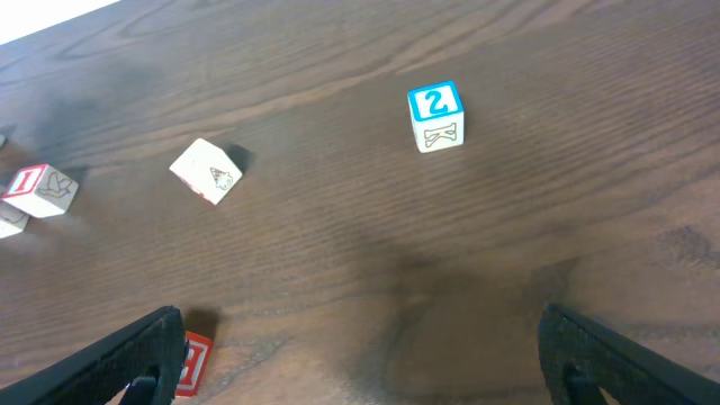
Does the spot at pixel <465, 367> appear deeper in the image than the spot at pixel <560, 374>? True or false?

true

What's the 3D distance the spot at pixel <68, 326> to the spot at pixel <163, 114>? Tell me briefly.

The spot at pixel <68, 326> and the spot at pixel <163, 114> are 7.5 inches apart.

i need the depth for the spot at pixel <465, 87>
Tell me briefly.

Looking through the camera, the spot at pixel <465, 87> is about 10.5 inches away.

